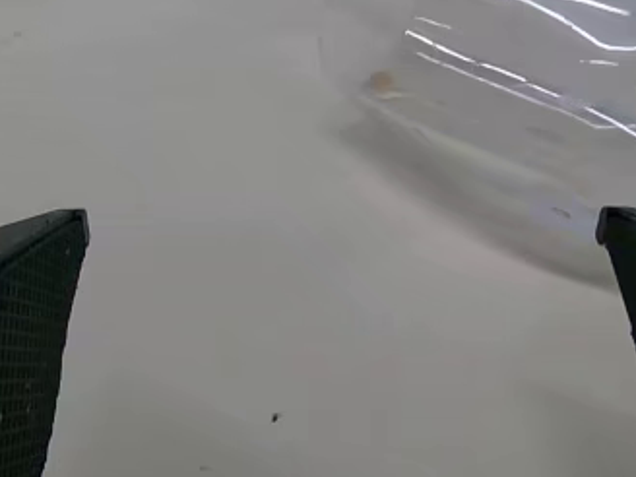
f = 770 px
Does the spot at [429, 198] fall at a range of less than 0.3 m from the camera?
Yes
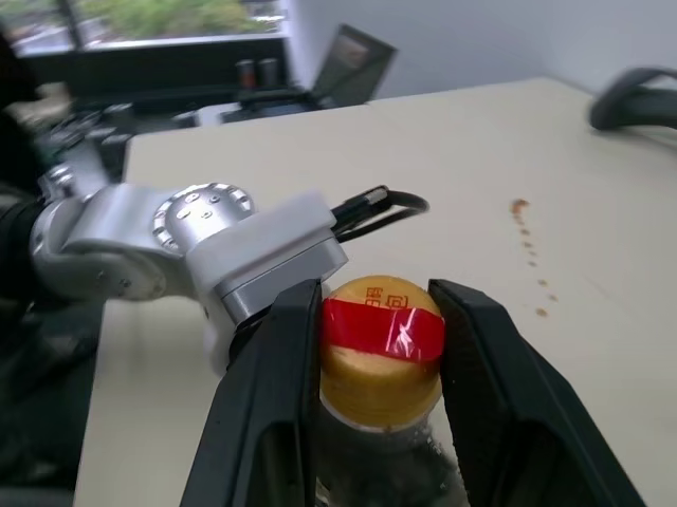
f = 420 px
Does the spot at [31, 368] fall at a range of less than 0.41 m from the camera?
No
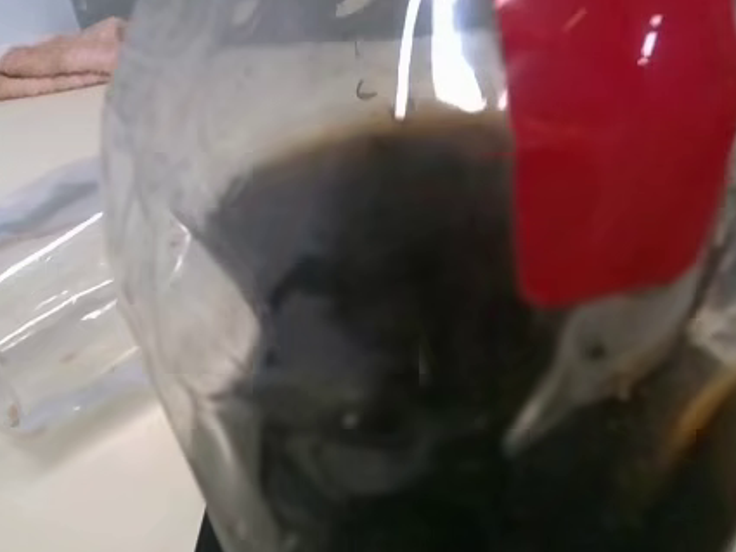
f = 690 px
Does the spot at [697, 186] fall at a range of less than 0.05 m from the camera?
No
